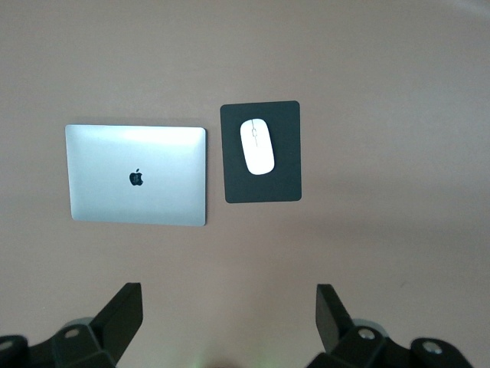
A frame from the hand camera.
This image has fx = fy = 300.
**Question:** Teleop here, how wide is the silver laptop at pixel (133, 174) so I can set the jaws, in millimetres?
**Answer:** 210 millimetres

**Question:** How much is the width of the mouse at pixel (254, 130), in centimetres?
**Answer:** 5.9 centimetres

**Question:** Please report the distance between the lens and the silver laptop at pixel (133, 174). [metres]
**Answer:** 0.640 metres

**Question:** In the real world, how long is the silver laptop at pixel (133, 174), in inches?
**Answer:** 12.0 inches

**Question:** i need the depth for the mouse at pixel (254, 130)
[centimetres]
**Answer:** 60.0 centimetres

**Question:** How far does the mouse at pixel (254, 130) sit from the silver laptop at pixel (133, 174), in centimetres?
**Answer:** 27.7 centimetres

